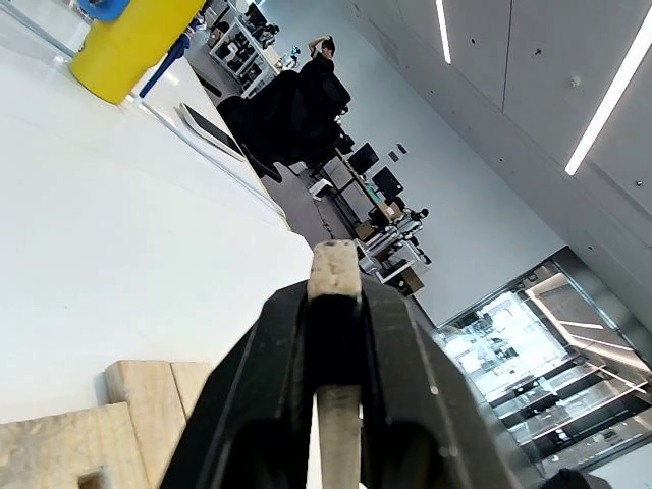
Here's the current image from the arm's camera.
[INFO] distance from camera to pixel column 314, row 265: 8.3cm
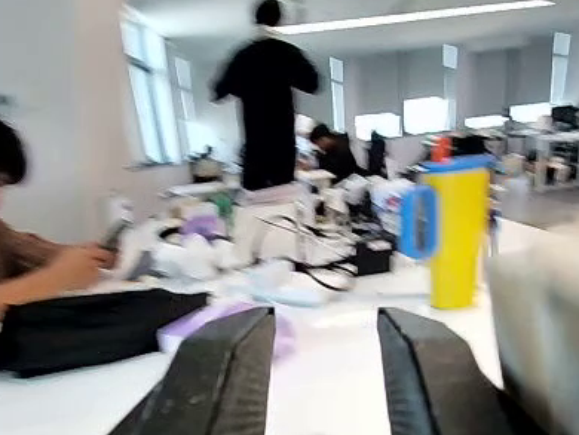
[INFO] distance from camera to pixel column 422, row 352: 6.8cm
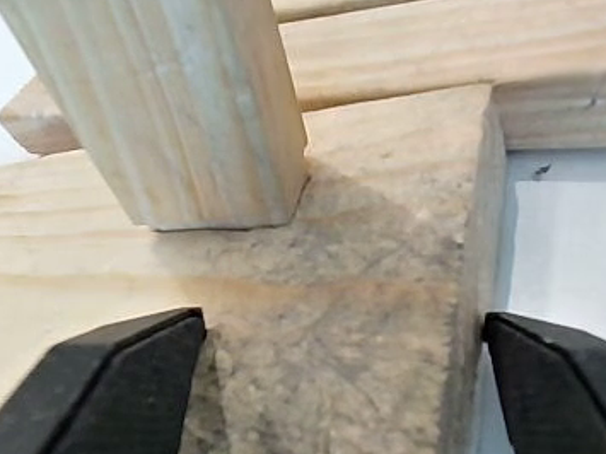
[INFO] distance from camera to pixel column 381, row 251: 9.7cm
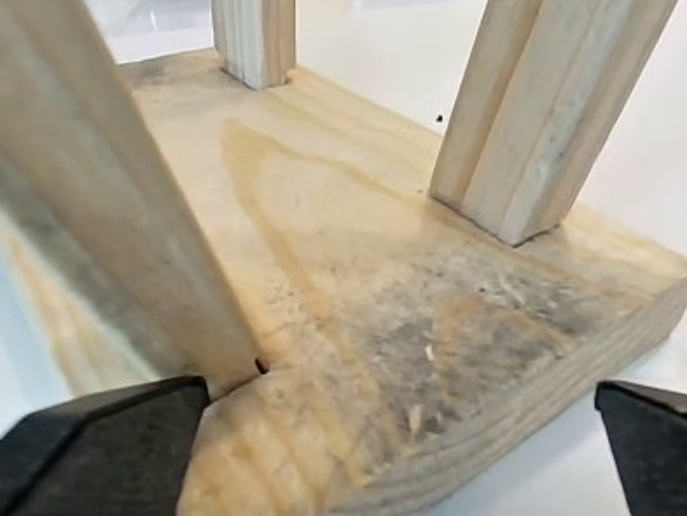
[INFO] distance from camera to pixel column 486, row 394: 10.6cm
